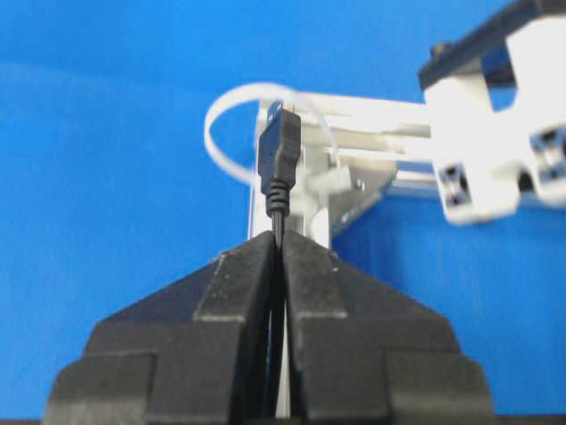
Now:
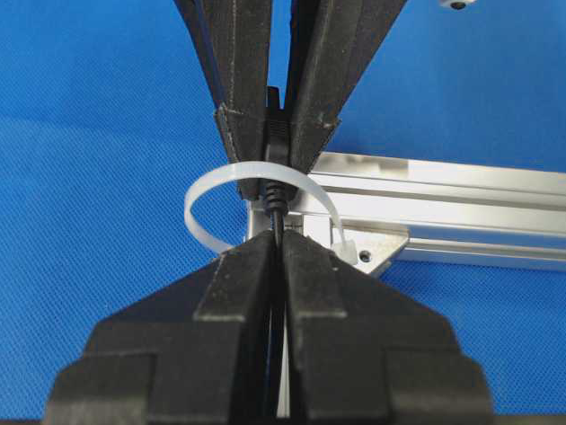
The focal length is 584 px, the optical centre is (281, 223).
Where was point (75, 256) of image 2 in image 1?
[104, 186]
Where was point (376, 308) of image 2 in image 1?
on the gripper
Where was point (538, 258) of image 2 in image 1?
hidden
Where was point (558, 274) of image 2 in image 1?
[530, 211]
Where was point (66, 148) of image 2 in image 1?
[93, 94]
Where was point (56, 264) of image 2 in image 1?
[87, 192]
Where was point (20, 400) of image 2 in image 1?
[59, 302]
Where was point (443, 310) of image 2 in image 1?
[426, 239]
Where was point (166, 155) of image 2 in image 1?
[183, 102]
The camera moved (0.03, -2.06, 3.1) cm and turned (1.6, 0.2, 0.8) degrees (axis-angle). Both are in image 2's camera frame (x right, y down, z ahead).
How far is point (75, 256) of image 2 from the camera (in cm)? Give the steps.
Same point in image 1: (104, 186)
Lens distortion: small
With the camera's turn undone = (104, 186) rotated by (-1.6, -0.2, -0.8) degrees = (102, 205)
Disparity in y = 205 - 256 = -51 px
Pixels from centre = 205 - 223 = -18 px
Depth = (focal length · move down - pixels from centre · move ahead) / disparity = (584 · (-2.06) - (-18) · 3.1) / (-51) = (-1203.04 - (-55.8)) / (-51) = -1147.24 / (-51) = 22.5 cm
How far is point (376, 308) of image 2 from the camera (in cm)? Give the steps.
Same point in image 1: it moves with the camera, so can't triangulate
Estimated depth ≈ 10.0 cm
